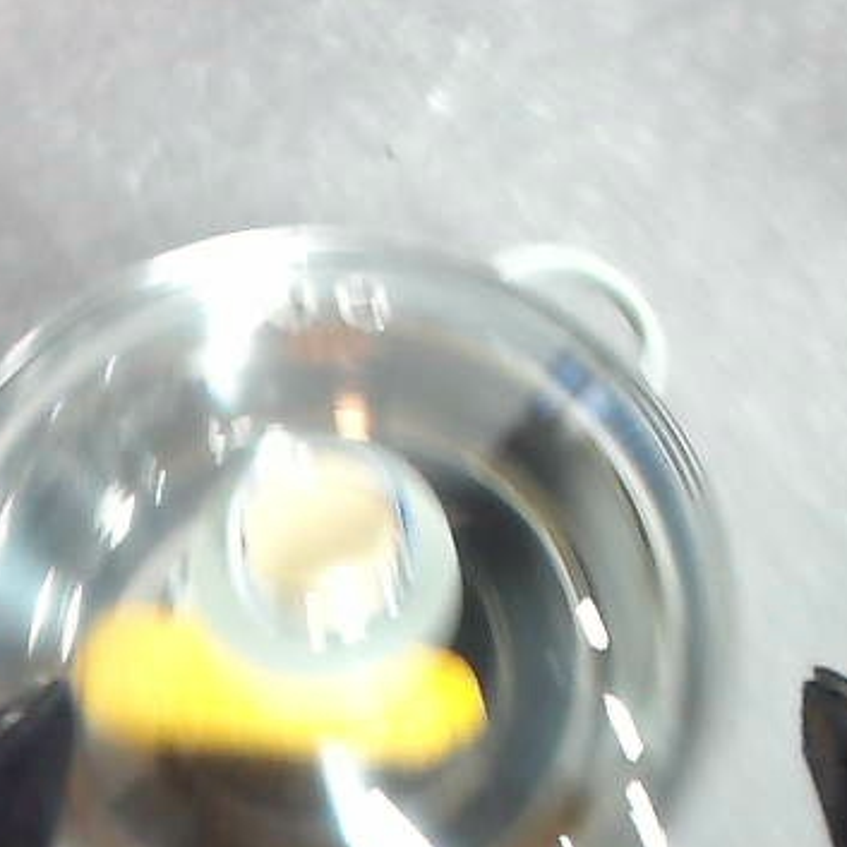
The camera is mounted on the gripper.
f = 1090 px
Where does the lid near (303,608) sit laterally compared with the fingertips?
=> Left 3.2 centimetres.
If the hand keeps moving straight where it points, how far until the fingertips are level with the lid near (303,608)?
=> About 11.7 centimetres.
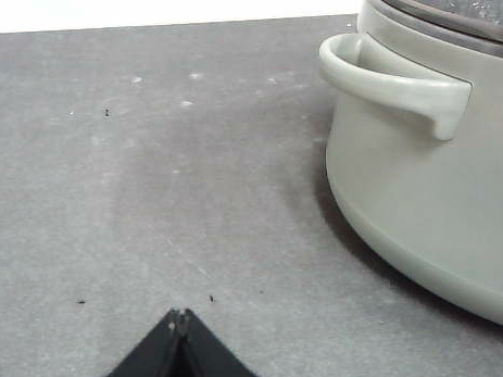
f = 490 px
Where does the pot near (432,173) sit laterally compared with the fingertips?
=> Right 11.0 centimetres.
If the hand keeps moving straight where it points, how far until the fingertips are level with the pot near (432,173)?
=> About 9.6 centimetres.
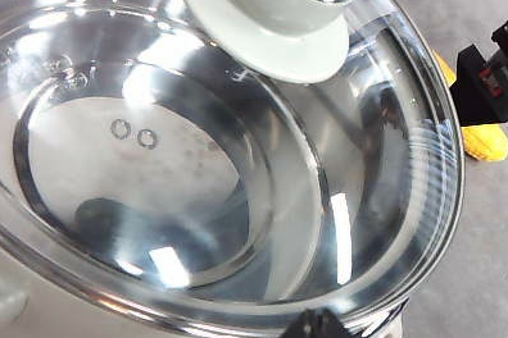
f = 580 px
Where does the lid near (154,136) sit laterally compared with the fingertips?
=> Left 8.7 centimetres.
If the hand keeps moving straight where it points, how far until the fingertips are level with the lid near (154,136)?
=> About 19.3 centimetres.
